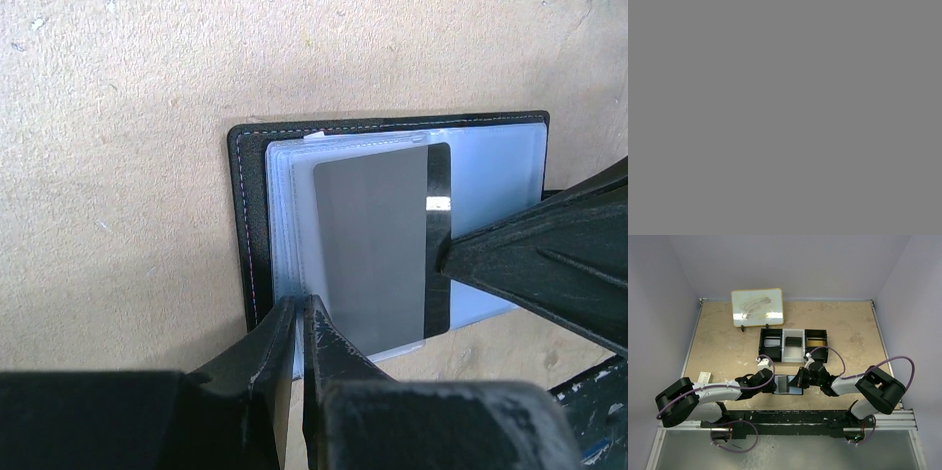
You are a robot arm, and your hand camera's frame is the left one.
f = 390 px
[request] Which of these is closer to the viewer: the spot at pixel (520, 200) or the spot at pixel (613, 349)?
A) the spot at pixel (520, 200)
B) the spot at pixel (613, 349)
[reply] B
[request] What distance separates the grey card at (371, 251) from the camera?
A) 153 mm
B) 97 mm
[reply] A
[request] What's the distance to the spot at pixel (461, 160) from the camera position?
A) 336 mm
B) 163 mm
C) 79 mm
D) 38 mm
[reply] B
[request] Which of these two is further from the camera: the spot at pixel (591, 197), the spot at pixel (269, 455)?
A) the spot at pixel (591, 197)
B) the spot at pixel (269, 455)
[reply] A
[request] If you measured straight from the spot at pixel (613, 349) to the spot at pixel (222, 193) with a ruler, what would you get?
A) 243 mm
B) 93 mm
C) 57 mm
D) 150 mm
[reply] D
